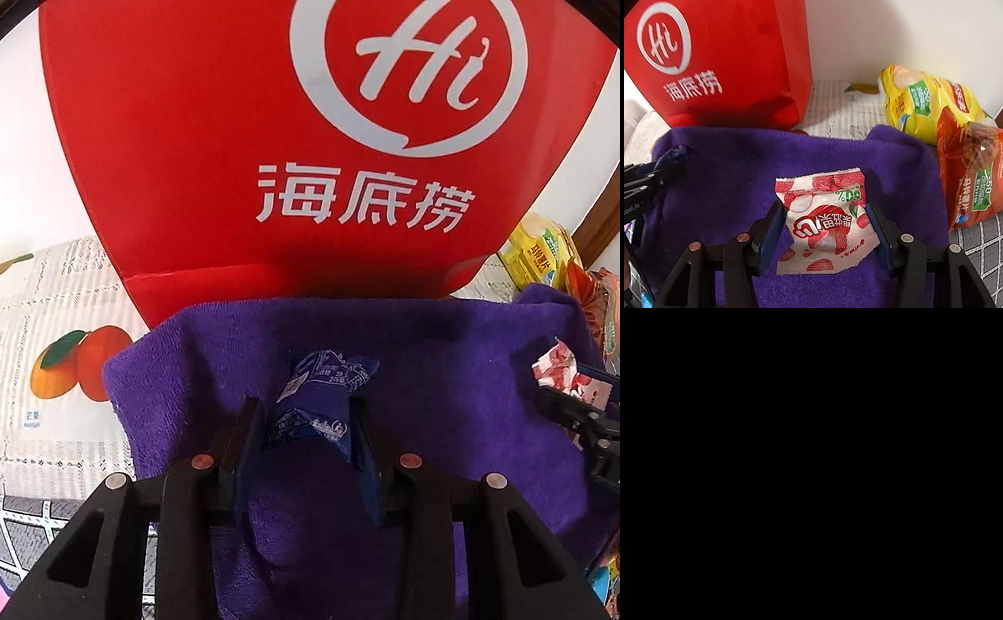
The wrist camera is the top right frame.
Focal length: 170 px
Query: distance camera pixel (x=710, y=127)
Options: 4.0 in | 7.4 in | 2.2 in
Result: 7.4 in
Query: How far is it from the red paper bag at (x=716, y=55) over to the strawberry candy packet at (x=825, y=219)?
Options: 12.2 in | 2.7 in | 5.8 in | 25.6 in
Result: 5.8 in
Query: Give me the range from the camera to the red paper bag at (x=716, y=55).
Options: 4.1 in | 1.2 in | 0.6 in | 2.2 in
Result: 4.1 in
